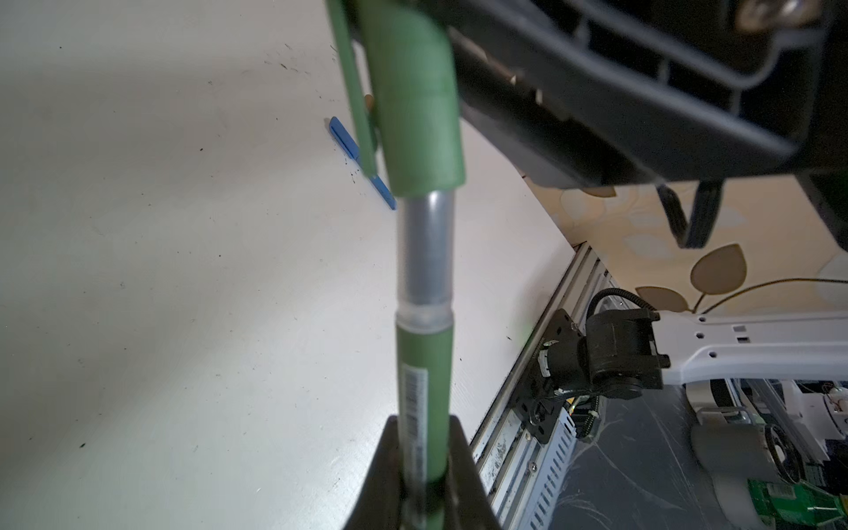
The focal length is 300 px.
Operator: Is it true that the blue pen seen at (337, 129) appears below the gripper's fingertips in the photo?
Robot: no
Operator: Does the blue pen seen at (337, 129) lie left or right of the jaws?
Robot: left
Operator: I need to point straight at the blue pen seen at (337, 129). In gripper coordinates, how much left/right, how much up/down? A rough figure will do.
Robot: left by 0.11 metres / up by 0.06 metres
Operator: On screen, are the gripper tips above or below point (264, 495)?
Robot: above
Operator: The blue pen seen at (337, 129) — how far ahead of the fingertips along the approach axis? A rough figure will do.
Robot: 0.36 metres
